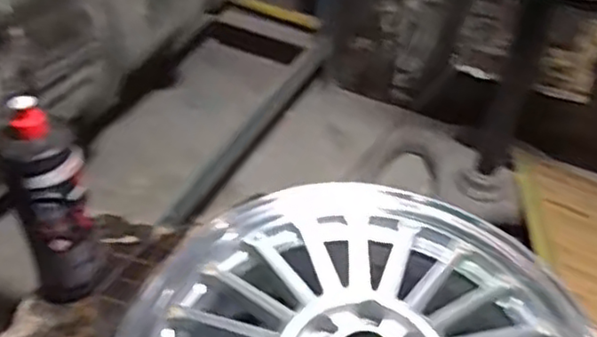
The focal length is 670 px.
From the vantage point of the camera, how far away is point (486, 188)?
1.091 m

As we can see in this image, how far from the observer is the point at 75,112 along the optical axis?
999mm

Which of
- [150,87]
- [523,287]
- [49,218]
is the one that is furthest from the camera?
[150,87]

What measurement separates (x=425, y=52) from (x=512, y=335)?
756 mm

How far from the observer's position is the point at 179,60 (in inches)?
53.05

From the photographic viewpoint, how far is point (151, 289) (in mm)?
608

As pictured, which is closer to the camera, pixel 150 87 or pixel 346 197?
pixel 346 197

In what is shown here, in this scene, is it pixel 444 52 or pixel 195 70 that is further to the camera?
pixel 195 70

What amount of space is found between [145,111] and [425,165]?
568 mm

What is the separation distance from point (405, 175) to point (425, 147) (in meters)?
0.074

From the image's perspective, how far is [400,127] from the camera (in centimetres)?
128.5

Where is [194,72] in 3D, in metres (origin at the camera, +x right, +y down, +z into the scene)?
(-0.216, -0.199, 1.369)

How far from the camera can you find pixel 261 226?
669 millimetres

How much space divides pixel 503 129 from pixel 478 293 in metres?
0.507

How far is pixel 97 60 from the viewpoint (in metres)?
0.980

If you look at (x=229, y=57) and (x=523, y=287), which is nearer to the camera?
(x=523, y=287)

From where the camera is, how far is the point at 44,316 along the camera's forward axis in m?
0.786

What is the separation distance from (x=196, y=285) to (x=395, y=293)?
18.8cm

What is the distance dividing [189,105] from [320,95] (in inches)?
10.79

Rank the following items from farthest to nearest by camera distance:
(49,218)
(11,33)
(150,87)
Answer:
(150,87), (11,33), (49,218)

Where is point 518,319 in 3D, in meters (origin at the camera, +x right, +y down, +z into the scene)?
(0.203, 0.139, 0.623)

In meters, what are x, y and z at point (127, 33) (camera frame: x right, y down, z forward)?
(-0.260, -0.205, 1.002)

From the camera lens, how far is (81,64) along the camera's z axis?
0.954m
